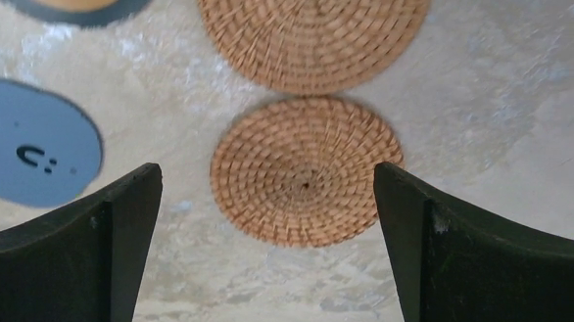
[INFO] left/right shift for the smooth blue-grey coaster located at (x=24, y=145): 130 mm left
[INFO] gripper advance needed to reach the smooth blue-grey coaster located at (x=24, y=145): 39 mm
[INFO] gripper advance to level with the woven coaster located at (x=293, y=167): 34 mm
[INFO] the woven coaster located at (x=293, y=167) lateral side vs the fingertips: Right
